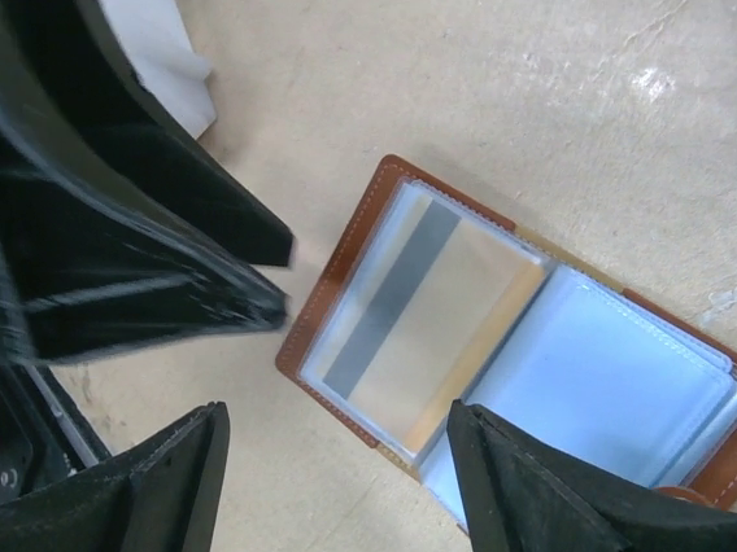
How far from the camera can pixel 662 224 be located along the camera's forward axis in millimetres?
185

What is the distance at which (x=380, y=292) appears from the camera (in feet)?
0.704

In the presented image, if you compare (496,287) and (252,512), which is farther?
(252,512)

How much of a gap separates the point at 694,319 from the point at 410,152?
128 millimetres

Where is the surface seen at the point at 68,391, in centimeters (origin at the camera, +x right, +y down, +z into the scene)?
(-21.9, 8.4, 39.8)

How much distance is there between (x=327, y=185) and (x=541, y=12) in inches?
4.59

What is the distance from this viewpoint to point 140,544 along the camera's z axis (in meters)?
0.075

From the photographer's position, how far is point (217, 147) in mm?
327

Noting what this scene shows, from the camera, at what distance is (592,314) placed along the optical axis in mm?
182

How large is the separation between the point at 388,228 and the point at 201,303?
0.074 meters

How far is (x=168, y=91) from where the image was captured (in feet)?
0.980

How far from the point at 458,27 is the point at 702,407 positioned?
6.78 inches

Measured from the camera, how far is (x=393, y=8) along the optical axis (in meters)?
0.262

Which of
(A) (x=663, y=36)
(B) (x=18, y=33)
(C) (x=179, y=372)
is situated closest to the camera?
(B) (x=18, y=33)

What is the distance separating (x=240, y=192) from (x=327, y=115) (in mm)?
92

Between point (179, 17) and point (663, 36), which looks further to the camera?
point (179, 17)

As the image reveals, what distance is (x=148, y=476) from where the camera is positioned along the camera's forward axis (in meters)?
0.083

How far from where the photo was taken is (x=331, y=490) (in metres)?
0.249

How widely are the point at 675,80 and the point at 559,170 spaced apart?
45 mm

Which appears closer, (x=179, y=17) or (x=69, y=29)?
(x=69, y=29)

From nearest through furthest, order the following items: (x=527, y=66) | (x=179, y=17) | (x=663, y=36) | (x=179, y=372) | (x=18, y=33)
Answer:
(x=18, y=33) → (x=663, y=36) → (x=527, y=66) → (x=179, y=372) → (x=179, y=17)

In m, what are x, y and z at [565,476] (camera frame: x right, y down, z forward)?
(0.029, 0.030, 0.085)

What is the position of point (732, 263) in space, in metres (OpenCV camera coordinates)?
(0.109, -0.004, 0.172)
